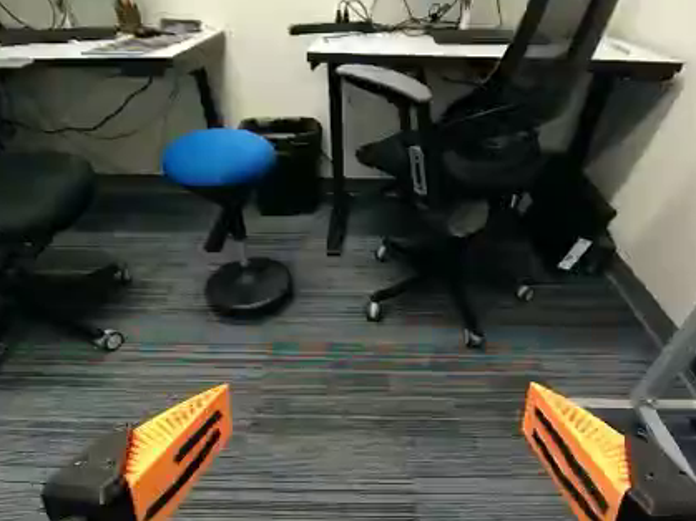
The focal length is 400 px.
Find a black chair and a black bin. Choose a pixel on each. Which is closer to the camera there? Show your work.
Black chair: pixel (545, 48), depth ~ 86.7 cm
Black bin: pixel (291, 165), depth ~ 183.2 cm
Depths: 86.7 < 183.2
Answer: black chair
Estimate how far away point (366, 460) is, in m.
1.048
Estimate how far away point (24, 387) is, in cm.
120.5
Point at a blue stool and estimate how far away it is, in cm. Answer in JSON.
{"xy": [220, 158], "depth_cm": 109.9}
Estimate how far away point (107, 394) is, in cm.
119.2
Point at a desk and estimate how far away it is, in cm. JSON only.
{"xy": [367, 48], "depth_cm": 133.2}
